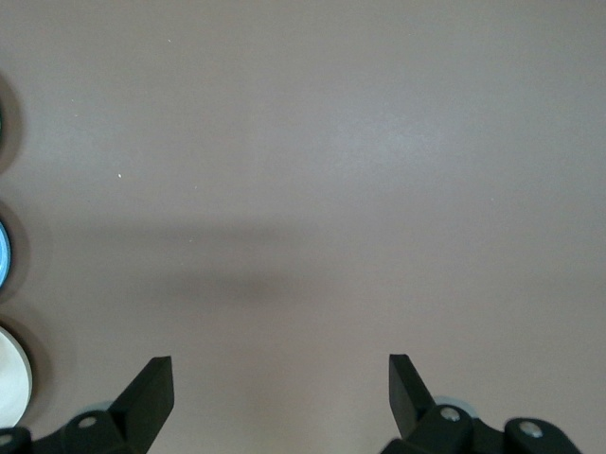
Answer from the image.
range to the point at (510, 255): 0.557 m
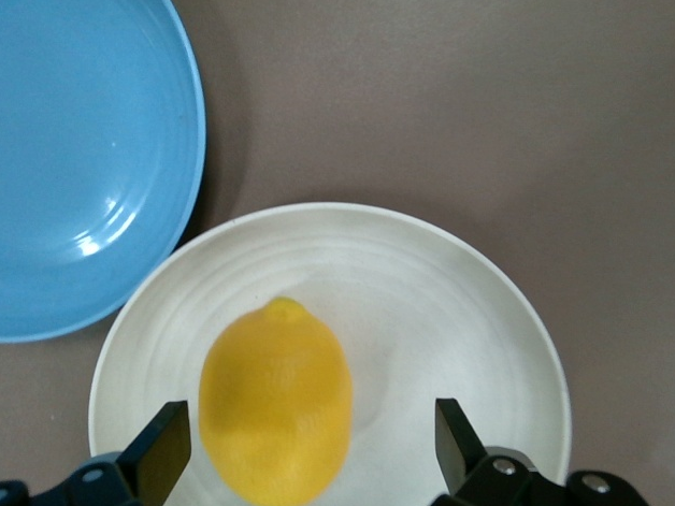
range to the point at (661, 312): 0.213 m
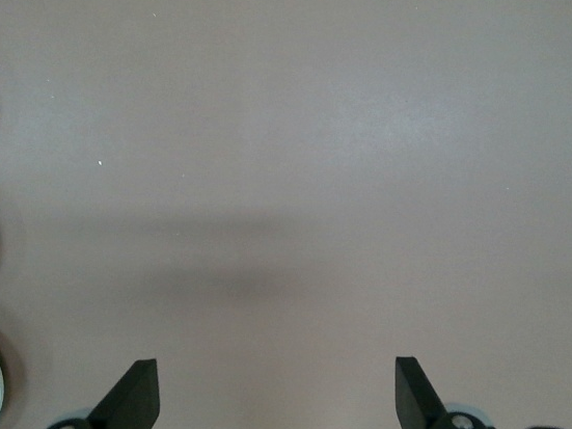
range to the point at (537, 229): 0.539 m
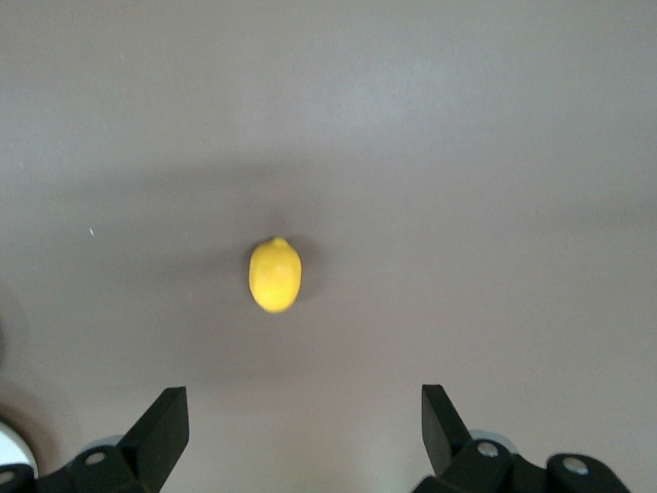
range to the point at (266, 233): 0.511 m
